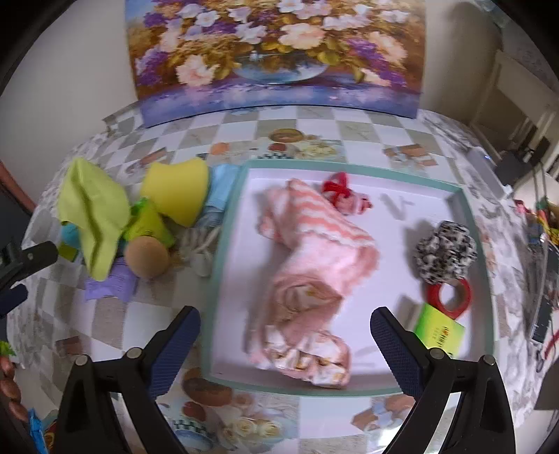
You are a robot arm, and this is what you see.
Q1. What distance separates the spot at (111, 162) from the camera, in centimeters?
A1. Close to 31.7 centimeters.

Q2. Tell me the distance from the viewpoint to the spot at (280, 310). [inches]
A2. Around 6.0 inches.

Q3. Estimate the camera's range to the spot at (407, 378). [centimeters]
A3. Around 6.3 centimeters.

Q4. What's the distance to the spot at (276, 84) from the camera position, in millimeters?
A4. It's about 307 millimeters away.

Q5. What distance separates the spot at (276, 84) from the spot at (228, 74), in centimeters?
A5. About 9.2 centimeters, straight-line.

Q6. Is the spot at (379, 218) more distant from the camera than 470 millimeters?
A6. No

